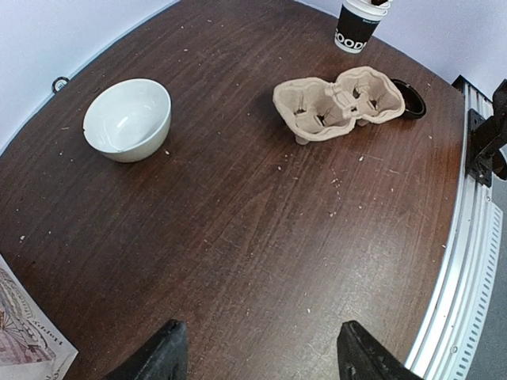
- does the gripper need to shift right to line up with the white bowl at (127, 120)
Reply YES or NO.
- NO
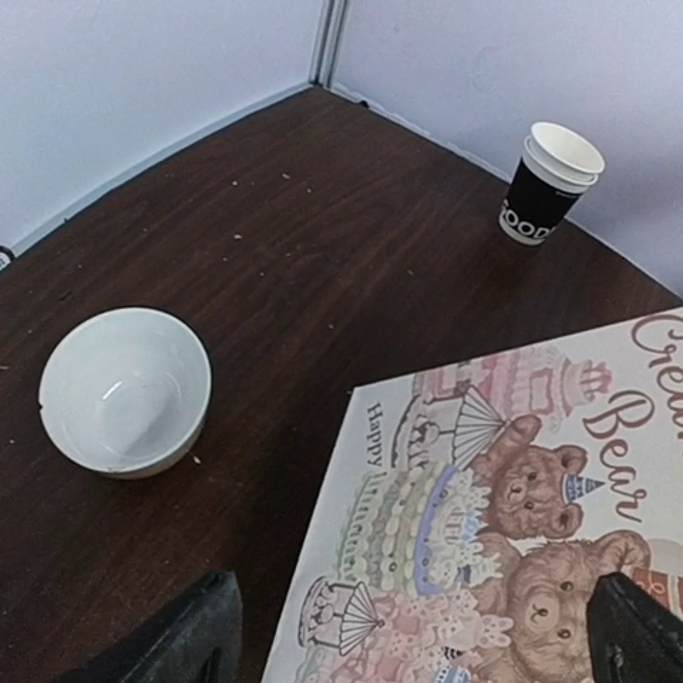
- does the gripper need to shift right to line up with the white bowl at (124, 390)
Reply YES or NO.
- NO
